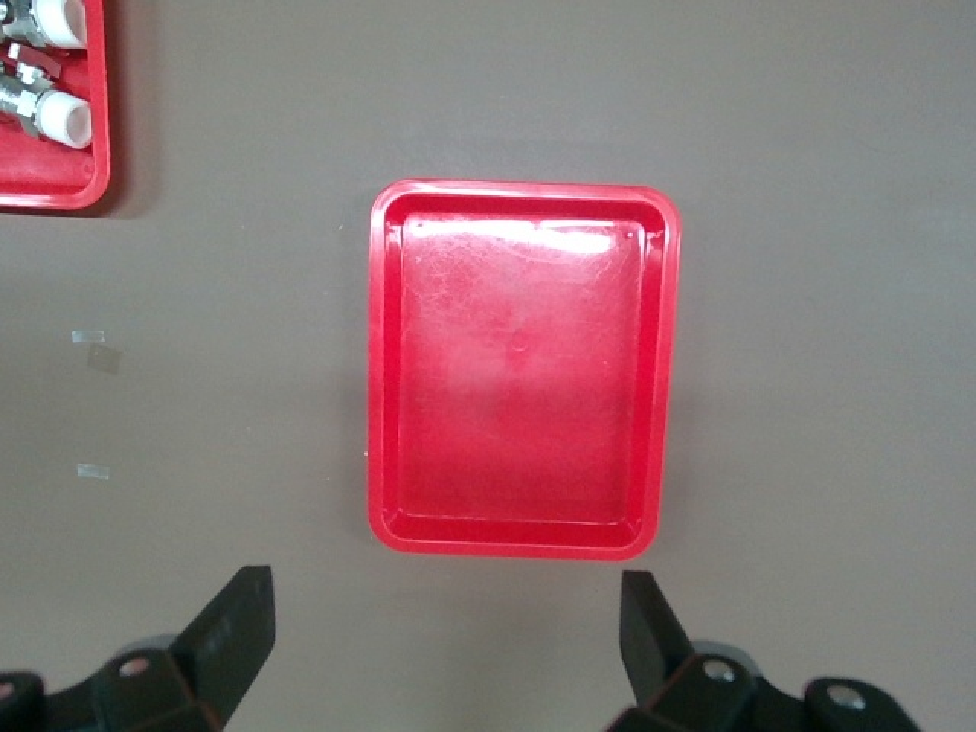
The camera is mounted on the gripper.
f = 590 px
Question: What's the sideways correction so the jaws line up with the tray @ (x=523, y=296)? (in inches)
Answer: right by 1.7

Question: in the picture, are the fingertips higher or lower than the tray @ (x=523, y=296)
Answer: lower

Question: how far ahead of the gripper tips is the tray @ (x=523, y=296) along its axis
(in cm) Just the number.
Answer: 38.3

